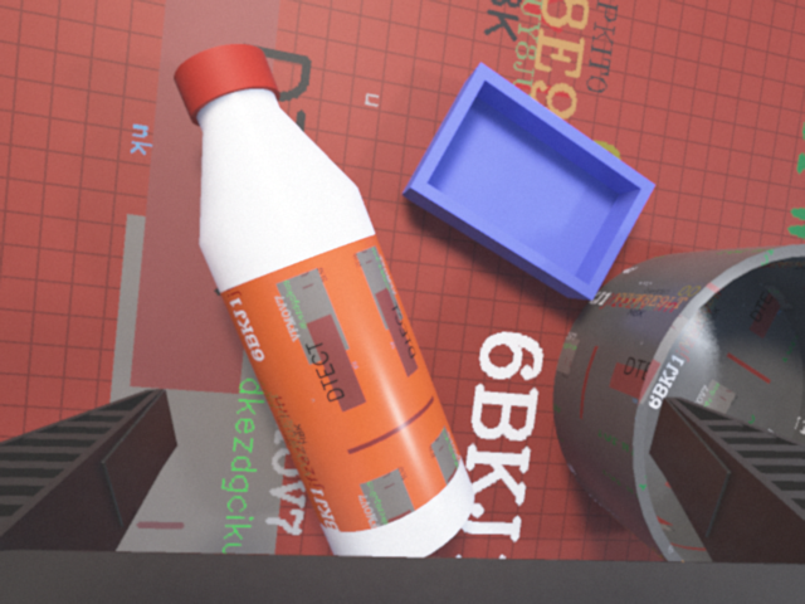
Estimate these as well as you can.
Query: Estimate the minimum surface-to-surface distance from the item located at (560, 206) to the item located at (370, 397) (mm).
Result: 21
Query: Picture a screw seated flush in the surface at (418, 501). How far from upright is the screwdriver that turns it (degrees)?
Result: 14
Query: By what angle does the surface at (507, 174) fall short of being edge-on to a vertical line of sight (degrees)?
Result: 90
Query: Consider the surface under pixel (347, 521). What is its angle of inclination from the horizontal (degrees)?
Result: 36
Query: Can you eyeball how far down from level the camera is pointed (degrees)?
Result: 79
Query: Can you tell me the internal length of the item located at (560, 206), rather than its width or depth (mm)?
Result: 78
